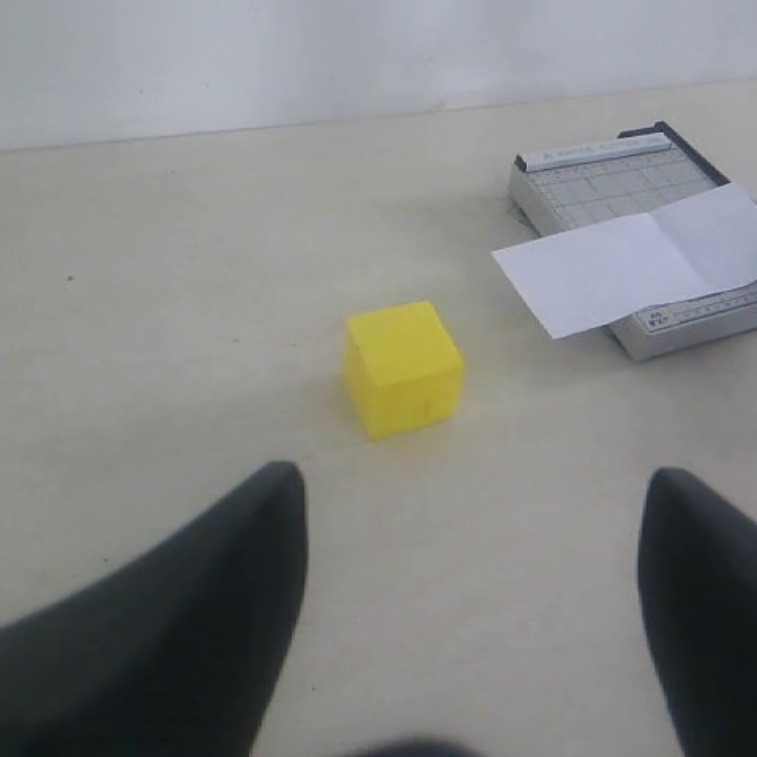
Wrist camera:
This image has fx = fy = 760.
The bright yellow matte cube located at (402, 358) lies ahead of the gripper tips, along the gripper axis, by 34.7 cm.
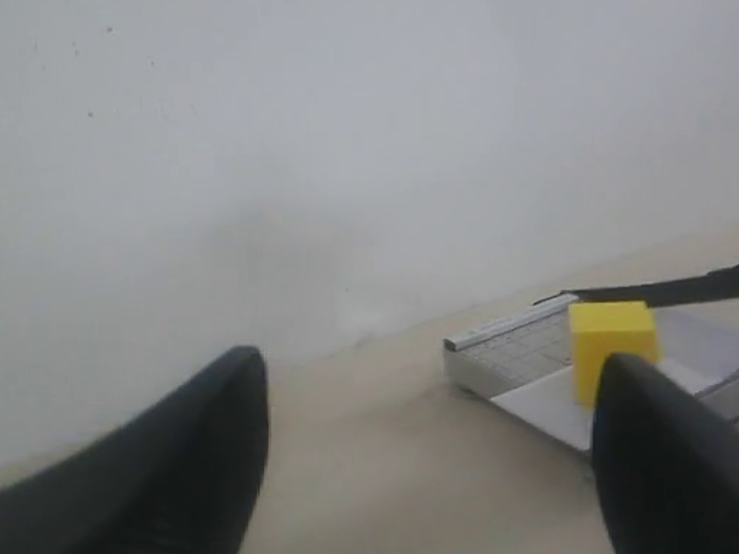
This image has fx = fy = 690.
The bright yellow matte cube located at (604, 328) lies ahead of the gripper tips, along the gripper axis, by 36.0 cm.
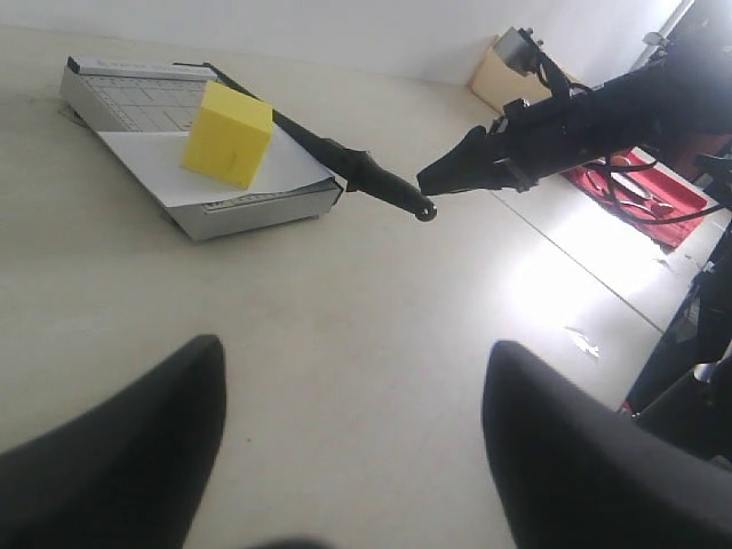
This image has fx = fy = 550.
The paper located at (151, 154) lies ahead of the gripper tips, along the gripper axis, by 36.3 cm.
